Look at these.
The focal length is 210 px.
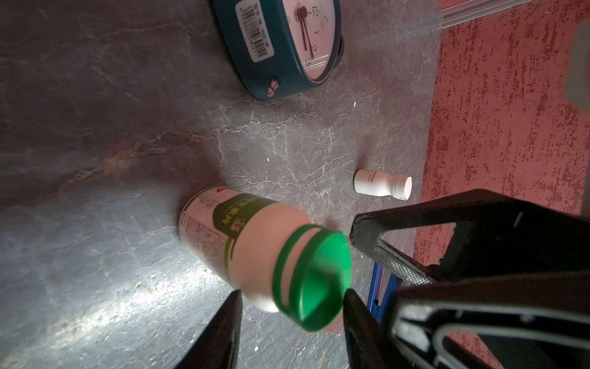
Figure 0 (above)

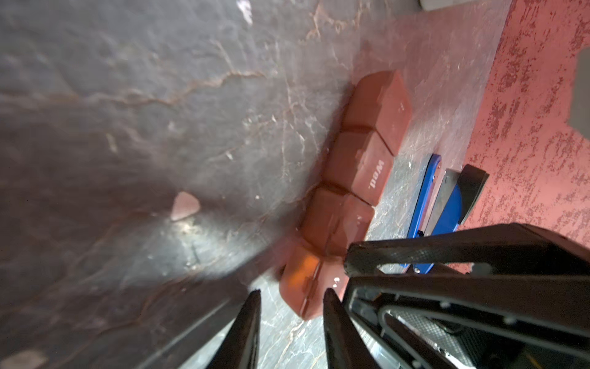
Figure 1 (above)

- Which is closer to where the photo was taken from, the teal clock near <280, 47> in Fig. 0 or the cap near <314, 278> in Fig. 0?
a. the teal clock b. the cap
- b.
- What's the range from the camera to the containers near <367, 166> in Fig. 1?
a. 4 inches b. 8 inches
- a.
